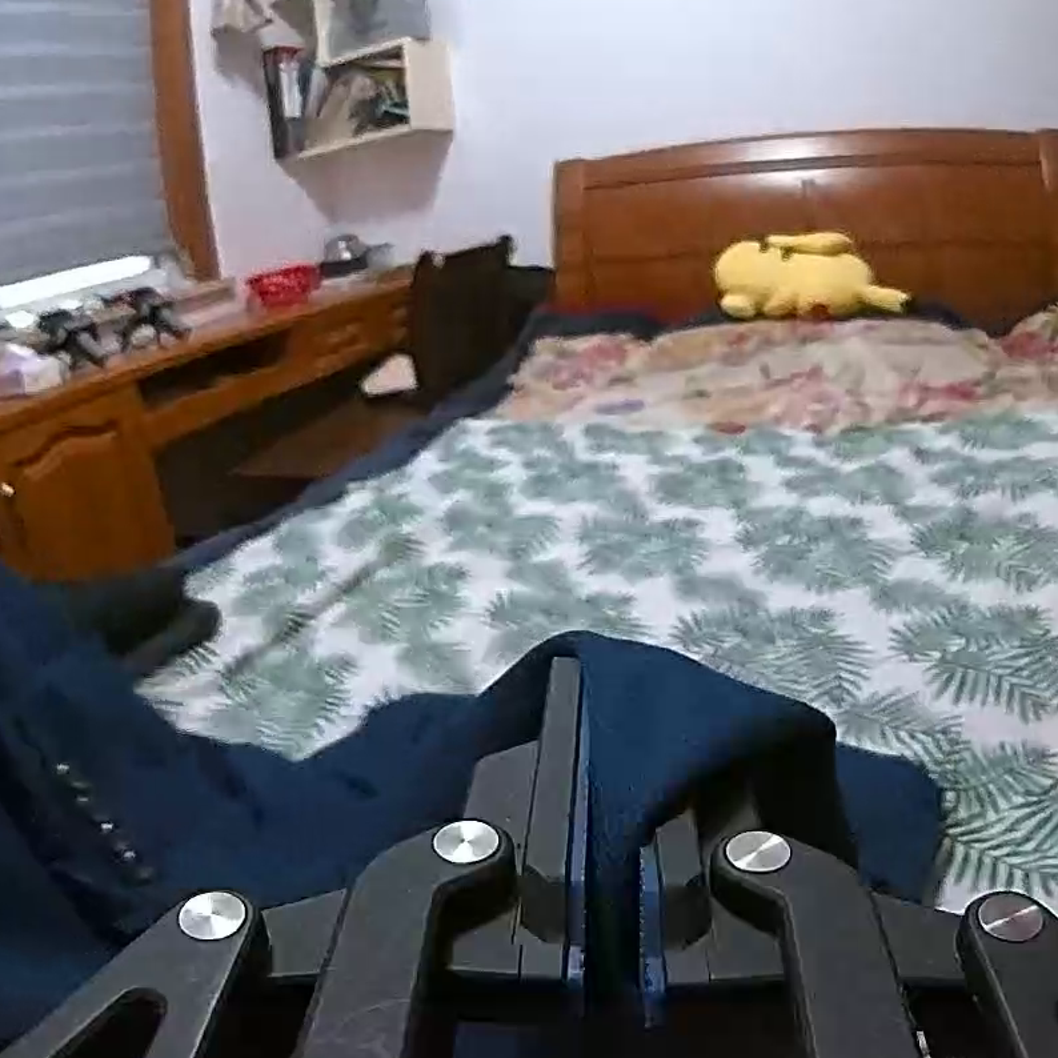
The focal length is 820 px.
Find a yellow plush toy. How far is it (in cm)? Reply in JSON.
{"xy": [782, 273], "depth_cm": 189.0}
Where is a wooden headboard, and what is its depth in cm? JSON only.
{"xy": [974, 220], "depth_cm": 187.1}
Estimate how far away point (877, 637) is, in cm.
70.1
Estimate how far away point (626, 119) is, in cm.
220.0
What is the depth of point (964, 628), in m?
0.679
